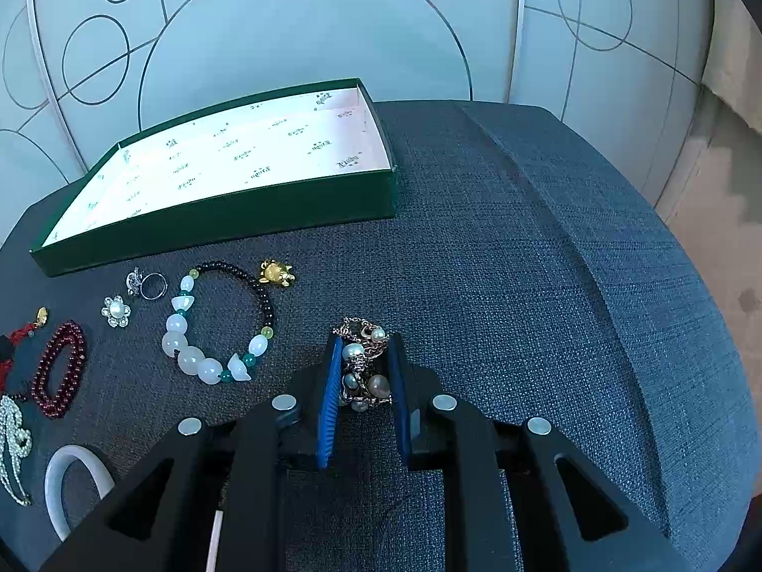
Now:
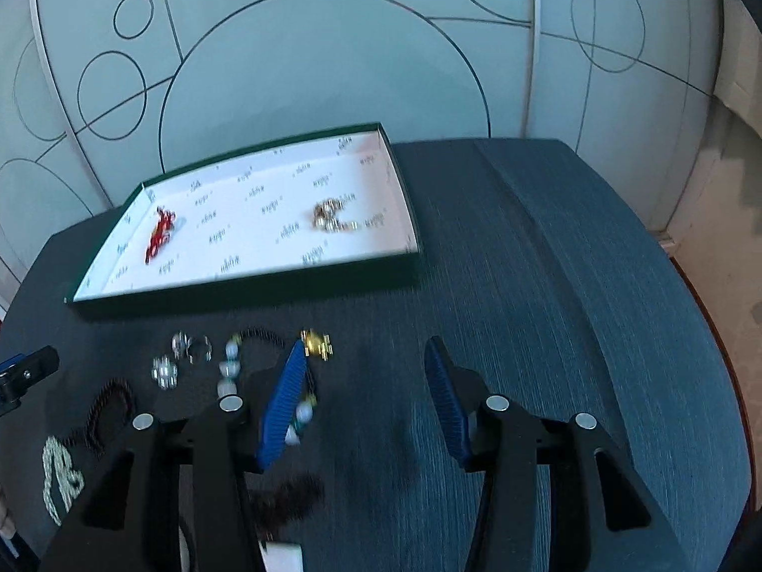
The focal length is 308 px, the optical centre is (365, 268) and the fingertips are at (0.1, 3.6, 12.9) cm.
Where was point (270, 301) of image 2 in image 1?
[232, 232]
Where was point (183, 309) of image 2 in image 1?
[144, 248]
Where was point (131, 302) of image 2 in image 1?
[93, 243]
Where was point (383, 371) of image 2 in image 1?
[350, 299]
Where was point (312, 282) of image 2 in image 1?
[277, 206]
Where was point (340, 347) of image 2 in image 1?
[303, 275]
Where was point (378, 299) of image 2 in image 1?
[349, 228]
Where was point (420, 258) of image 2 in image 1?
[393, 180]
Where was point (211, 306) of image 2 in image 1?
[173, 244]
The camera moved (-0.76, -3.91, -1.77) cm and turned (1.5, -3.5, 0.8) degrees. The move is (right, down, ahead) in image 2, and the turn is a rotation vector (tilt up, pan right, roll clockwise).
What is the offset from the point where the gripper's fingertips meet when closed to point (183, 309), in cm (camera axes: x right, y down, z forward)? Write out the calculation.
Match in image 1: (144, 248)
Lens distortion: too large to triangulate
Depth ≈ 20.3 cm
Right of the camera ≈ -13.8 cm
Down from the camera ≈ 3.1 cm
From the fingertips = (right, down, depth) - fingertips = (-13.8, 3.1, 20.3) - (0.1, 3.6, 12.9) = (-13.9, -0.5, 7.4) cm
Between the fingers? no
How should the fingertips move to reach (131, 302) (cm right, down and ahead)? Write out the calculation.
Match in image 1: (93, 243)
Lens distortion: too large to triangulate
Depth ≈ 19.2 cm
Right of the camera ≈ -18.7 cm
Down from the camera ≈ 2.7 cm
From the fingertips = (right, down, depth) - fingertips = (-18.7, 2.7, 19.2) - (0.1, 3.6, 12.9) = (-18.8, -0.9, 6.3) cm
Between the fingers? no
